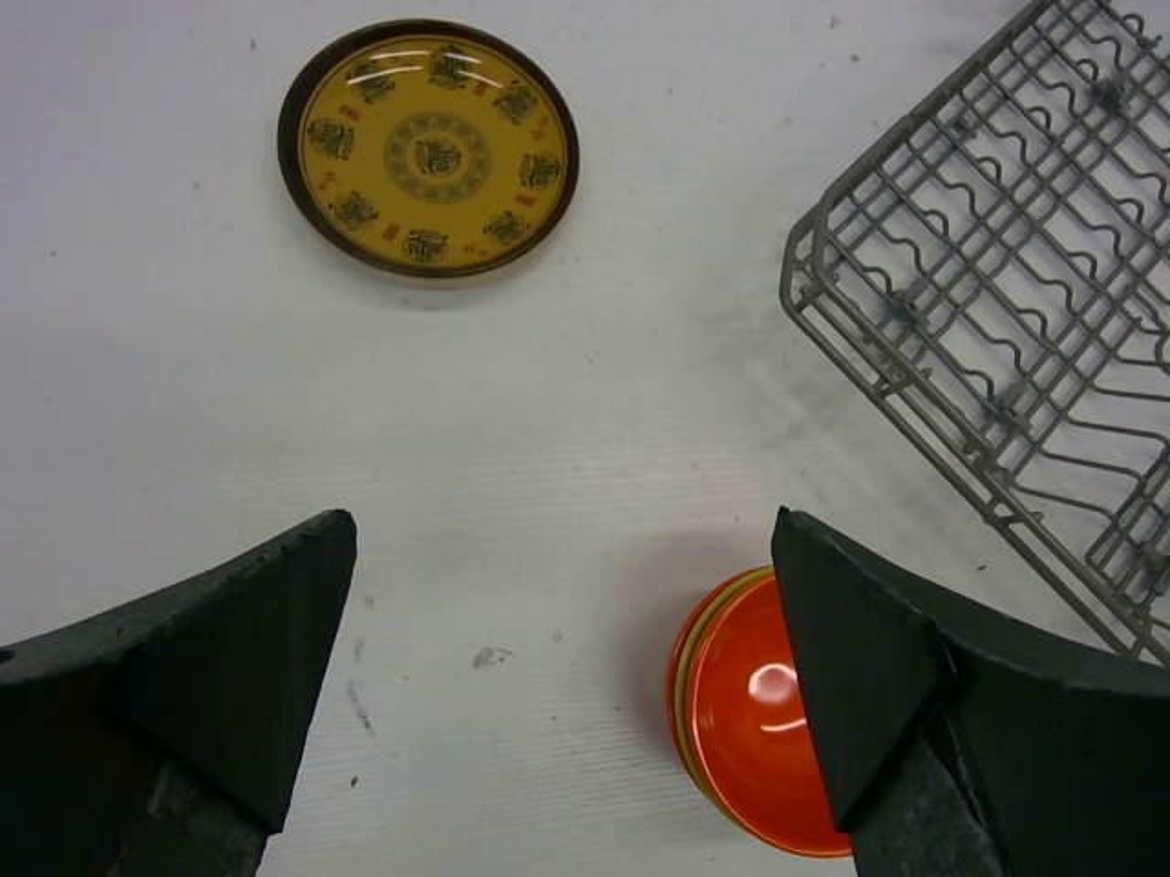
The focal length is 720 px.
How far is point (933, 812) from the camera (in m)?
0.080
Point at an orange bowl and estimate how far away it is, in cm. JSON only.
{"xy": [750, 735], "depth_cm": 30.0}
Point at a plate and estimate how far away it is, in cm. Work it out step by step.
Location: (428, 150)
Opposite edges: (278, 148), (578, 148)
Span in pixels = 578 - 278 = 300 px
True span ≈ 15.1 cm
Depth = focal length * true span / span in pixels = 720 * 15.1 / 300 = 36.2 cm
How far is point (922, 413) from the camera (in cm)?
36.0
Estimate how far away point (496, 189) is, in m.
0.377
